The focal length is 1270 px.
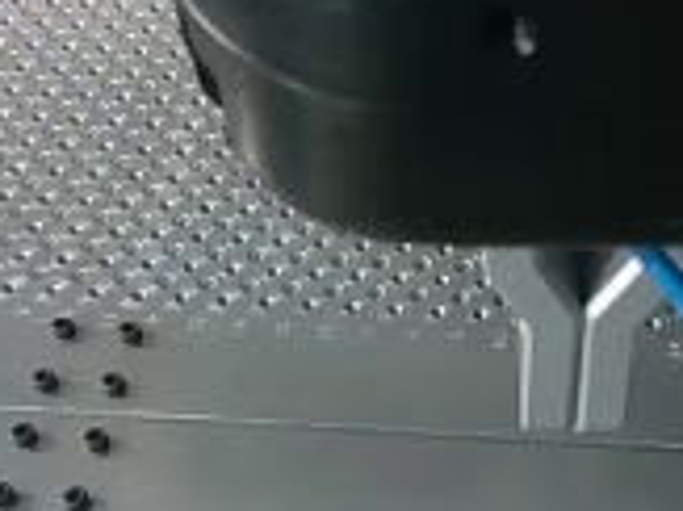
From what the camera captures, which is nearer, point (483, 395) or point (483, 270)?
point (483, 395)

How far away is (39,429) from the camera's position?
0.555 meters

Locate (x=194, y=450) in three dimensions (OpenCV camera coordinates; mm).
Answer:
(-62, 82, 542)

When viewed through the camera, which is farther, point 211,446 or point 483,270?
point 483,270

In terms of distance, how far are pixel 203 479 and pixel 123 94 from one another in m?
0.260

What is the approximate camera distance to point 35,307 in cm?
60.5

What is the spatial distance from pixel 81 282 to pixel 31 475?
10.9 cm

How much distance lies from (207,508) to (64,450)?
0.227 feet

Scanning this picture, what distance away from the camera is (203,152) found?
674 millimetres

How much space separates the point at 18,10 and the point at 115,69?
0.083 metres

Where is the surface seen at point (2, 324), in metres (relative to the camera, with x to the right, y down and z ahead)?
(-0.153, 0.032, 0.599)

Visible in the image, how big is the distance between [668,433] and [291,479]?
16.1 centimetres

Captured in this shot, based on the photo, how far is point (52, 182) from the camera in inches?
26.19

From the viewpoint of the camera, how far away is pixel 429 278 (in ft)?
1.975

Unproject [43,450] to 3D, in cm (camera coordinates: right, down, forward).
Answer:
(-12.4, 8.2, 54.7)

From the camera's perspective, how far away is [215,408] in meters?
0.557

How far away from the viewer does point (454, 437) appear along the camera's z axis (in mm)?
537

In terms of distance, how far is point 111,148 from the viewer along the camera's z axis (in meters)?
0.682

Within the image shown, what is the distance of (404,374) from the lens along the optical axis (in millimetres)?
562

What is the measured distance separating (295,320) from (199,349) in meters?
0.045

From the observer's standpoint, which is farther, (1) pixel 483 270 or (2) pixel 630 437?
(1) pixel 483 270
